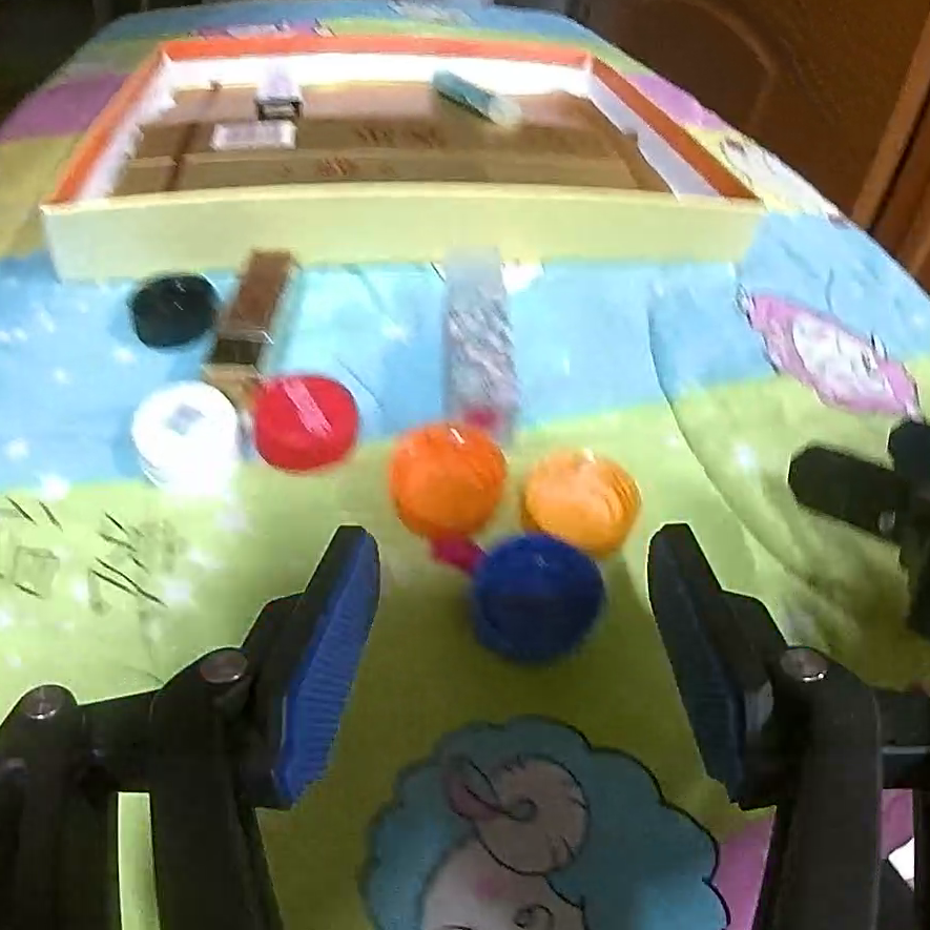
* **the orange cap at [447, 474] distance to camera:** 161 millimeters.
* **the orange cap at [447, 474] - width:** 30 millimeters.
